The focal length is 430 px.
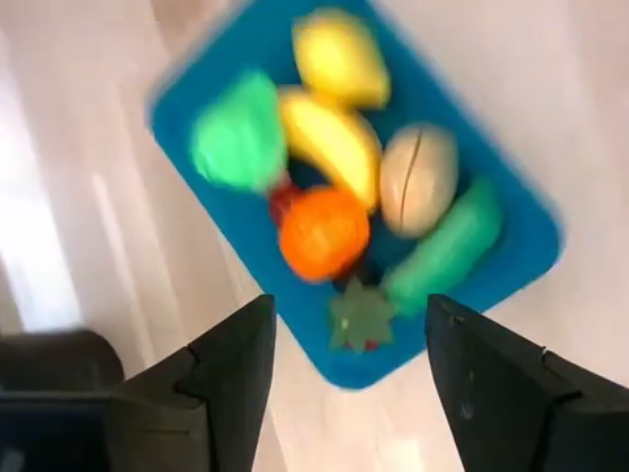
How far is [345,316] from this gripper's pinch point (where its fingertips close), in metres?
0.10

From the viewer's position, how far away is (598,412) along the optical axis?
0.05 m

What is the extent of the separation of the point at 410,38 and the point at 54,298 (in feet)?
1.08

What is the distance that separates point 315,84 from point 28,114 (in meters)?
0.26

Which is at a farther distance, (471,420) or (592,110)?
(592,110)

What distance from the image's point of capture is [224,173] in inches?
8.19

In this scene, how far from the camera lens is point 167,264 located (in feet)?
1.00

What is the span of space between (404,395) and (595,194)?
151 mm

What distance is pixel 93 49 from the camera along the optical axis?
1.033 feet

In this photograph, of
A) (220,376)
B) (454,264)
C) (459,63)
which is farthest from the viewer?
(459,63)

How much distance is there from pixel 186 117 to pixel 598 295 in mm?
233

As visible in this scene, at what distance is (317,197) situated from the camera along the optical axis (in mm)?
216

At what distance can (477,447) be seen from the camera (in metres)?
0.08

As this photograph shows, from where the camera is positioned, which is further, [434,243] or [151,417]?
[434,243]

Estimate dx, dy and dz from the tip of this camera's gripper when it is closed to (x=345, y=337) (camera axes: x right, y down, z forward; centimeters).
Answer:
(0.4, 2.9, 9.5)

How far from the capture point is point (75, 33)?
12.59 inches

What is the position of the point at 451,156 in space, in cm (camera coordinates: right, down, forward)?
(6.4, -3.7, 19.9)

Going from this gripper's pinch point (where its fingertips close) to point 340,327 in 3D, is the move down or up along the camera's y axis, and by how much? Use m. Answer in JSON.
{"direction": "down", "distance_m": 0.024}

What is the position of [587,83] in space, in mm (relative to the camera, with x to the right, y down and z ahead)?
(137, -76, 211)

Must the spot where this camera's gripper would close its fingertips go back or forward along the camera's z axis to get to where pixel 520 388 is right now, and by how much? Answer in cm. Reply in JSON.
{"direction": "back", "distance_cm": 4.5}

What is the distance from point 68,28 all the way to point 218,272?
0.22 meters

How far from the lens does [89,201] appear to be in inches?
12.78

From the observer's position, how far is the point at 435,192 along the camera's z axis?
0.20m

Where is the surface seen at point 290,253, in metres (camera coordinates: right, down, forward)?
(-0.012, 0.009, 0.218)

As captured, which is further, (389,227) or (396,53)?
(389,227)

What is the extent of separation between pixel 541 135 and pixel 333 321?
0.14 m

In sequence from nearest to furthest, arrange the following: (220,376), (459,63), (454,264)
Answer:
(220,376) < (454,264) < (459,63)
